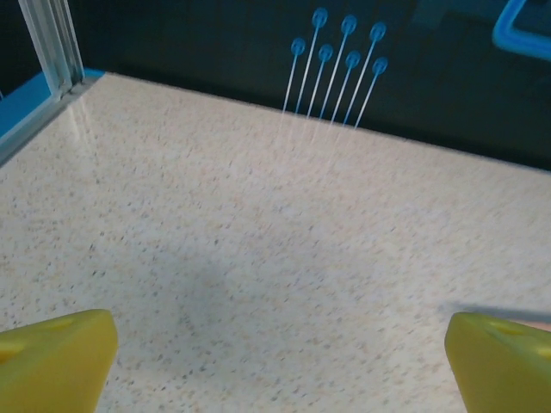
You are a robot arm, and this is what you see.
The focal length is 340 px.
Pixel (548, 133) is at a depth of 47.9 centimetres.
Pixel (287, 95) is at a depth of 48.3 centimetres.
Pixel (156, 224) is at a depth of 30.8 centimetres.
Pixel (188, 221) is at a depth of 31.8 centimetres.
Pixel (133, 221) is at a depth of 30.7 centimetres.
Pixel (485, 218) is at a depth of 39.8 centimetres.
